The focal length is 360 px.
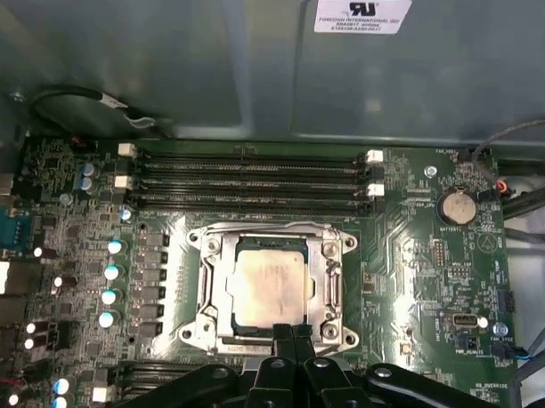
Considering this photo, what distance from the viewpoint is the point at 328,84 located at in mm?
163

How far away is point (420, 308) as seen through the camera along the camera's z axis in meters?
0.206

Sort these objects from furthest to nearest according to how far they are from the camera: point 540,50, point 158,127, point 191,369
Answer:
point 158,127
point 191,369
point 540,50

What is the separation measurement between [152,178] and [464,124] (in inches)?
7.28

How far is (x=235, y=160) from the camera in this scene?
22.2 cm

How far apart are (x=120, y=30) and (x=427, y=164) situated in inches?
7.29

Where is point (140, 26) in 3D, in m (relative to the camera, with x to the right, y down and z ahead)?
(-0.049, -0.066, 0.130)

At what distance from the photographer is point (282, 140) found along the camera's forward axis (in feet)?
0.742

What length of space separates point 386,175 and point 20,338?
0.237m

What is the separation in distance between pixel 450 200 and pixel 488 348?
8.8 centimetres

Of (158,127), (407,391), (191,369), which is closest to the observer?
(407,391)

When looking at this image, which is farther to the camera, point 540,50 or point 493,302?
point 493,302

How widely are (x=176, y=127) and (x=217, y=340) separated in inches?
5.17

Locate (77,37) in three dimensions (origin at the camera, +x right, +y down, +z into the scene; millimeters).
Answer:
(-77, -66, 138)

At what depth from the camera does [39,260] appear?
20.7cm

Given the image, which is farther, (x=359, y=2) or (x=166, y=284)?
(x=166, y=284)

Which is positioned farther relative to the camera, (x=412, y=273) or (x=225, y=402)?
(x=412, y=273)

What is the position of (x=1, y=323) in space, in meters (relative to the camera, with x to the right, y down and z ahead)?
(-0.145, 0.064, 0.185)

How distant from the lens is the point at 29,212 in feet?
0.705

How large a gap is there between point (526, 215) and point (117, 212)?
26.5cm

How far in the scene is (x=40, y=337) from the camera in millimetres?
195

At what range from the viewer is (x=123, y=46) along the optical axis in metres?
0.143

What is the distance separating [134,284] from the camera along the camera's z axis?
0.678ft
